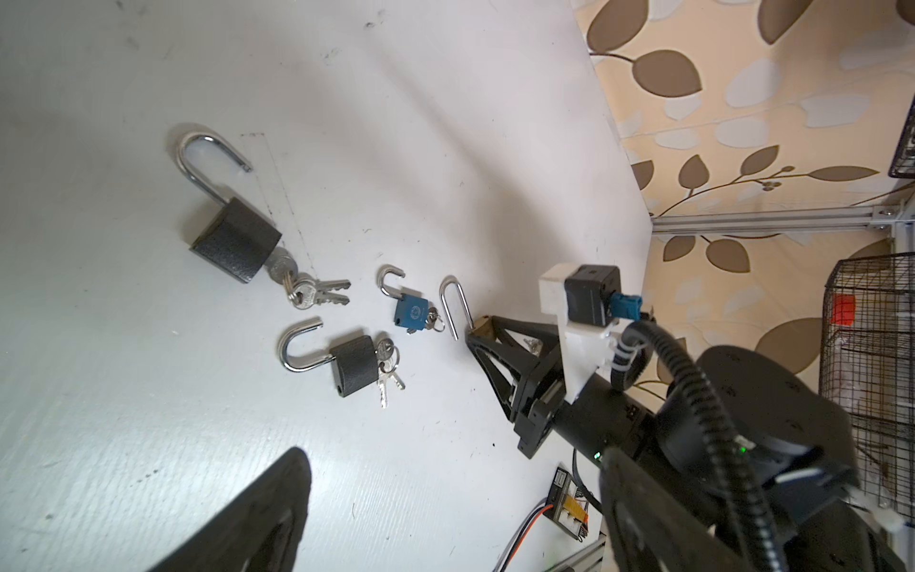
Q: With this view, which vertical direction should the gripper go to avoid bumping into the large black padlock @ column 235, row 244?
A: down
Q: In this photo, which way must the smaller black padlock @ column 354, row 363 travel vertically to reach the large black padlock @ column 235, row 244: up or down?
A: up
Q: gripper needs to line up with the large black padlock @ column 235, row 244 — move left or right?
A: left
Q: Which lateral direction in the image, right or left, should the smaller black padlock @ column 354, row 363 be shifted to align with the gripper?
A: right
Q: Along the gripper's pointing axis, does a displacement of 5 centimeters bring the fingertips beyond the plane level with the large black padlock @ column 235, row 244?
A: no
